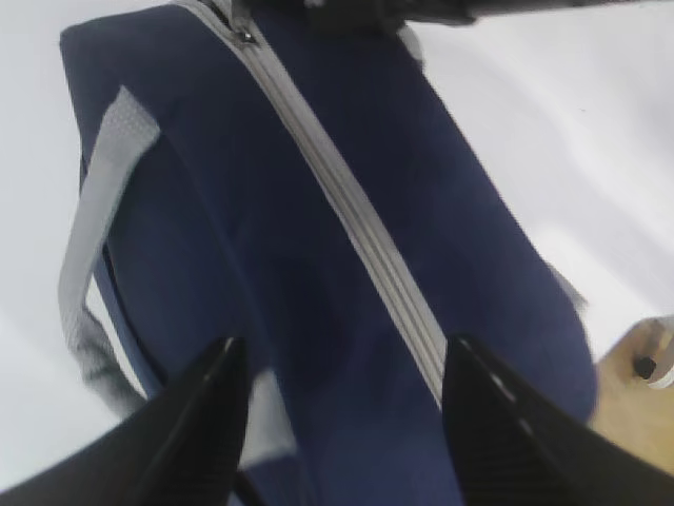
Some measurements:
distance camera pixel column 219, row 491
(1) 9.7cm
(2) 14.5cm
1

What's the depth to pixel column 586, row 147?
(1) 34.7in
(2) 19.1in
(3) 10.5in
2

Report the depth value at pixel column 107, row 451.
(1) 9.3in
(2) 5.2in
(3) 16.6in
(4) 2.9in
4

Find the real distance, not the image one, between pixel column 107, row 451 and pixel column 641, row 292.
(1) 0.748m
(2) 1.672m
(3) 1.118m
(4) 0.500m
4

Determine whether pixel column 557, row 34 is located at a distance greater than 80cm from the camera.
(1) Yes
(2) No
2

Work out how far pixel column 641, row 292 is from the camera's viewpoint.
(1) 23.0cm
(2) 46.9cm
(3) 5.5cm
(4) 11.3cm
2

